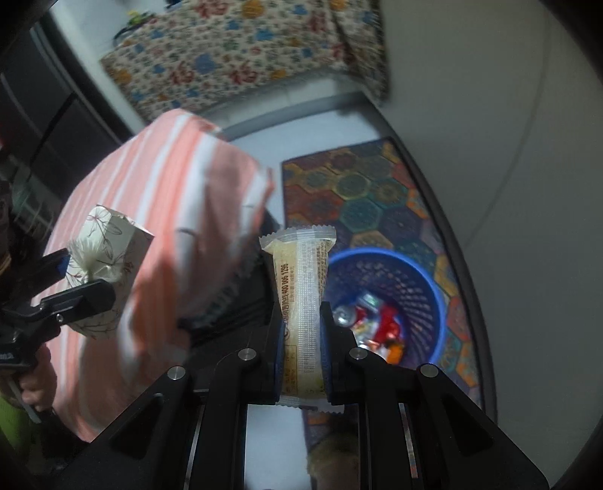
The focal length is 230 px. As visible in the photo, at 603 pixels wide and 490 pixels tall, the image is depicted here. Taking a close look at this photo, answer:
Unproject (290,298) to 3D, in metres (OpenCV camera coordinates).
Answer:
(-0.004, 0.024, 0.112)

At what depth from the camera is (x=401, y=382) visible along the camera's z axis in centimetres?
6.4

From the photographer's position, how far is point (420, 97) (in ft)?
1.409

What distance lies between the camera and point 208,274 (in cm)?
27.4

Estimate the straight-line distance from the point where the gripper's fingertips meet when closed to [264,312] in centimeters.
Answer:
52.0

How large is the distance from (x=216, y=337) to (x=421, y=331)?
18.03 inches

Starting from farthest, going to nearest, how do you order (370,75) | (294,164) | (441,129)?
(294,164)
(370,75)
(441,129)

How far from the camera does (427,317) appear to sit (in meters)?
0.349

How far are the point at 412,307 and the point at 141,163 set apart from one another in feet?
1.925

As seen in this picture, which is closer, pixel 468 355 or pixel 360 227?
pixel 468 355

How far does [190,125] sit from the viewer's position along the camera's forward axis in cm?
34.0

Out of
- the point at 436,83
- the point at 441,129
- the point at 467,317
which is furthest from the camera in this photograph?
the point at 467,317

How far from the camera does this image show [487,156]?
10.74 inches

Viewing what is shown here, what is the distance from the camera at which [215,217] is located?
27.5 cm

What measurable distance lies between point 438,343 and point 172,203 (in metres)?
0.406

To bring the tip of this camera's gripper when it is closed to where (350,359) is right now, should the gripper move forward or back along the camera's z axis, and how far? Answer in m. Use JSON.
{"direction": "back", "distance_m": 0.056}

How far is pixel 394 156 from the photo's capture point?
2.579 feet

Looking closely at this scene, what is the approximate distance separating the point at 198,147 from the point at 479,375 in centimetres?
78.4

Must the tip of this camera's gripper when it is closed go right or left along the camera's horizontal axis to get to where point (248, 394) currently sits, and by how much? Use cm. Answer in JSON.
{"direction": "left", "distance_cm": 1.7}

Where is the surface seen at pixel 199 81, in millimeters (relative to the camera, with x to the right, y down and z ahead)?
(-425, -715, 737)

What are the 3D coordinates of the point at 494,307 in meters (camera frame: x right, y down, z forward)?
(0.398, 0.118, 0.334)

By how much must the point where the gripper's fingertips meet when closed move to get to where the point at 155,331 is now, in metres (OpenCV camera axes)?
(-0.145, 0.047, 0.063)

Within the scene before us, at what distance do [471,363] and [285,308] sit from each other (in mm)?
614

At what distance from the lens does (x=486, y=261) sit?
35.5cm

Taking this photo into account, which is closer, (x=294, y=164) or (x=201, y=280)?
(x=201, y=280)

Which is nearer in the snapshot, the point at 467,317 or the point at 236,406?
the point at 236,406

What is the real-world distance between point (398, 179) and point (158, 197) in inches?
28.96
